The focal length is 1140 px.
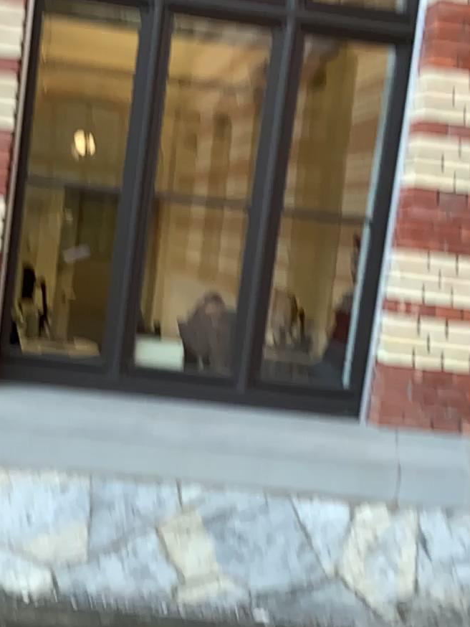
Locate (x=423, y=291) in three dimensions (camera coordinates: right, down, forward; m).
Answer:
(0.81, -0.09, 4.98)

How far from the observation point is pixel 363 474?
16.1ft

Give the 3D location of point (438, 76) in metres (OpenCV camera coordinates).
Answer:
(0.87, -1.01, 4.96)

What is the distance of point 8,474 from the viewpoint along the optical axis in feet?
15.2

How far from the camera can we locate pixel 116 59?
194 inches

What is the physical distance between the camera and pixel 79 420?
15.4ft

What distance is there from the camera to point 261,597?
15.9ft

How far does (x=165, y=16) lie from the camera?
494cm

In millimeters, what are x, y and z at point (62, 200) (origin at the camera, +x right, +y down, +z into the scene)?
(-753, -495, 4949)

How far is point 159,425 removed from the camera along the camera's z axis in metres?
4.75

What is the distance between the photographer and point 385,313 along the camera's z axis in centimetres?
497

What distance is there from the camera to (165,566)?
4.78 meters
